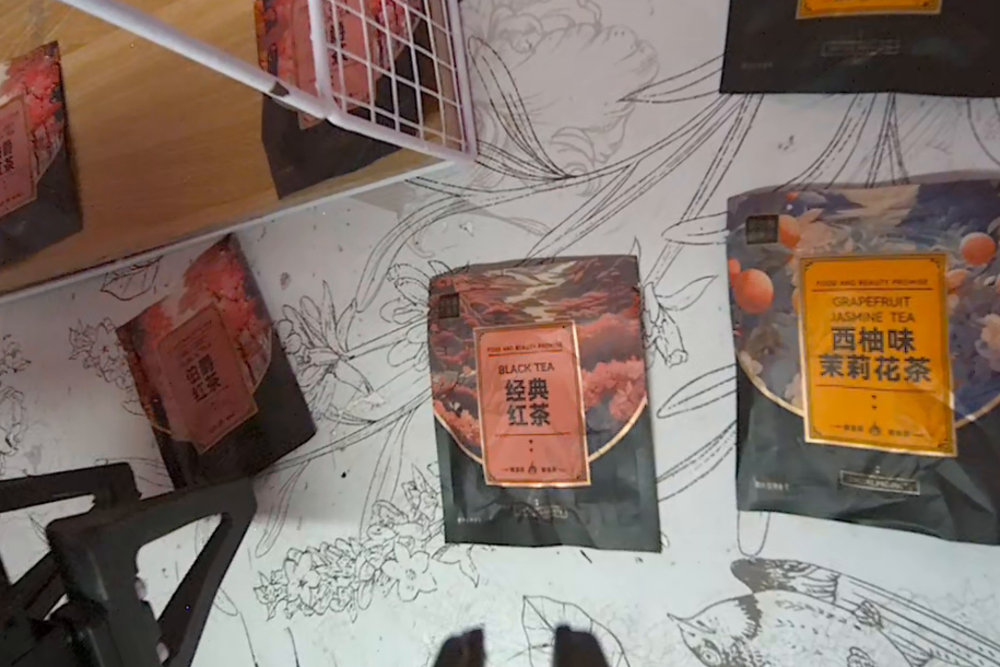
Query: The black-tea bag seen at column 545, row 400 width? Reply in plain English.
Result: Probably around 7.7 centimetres.
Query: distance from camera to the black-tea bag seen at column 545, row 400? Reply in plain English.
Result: Maybe 24.8 centimetres.
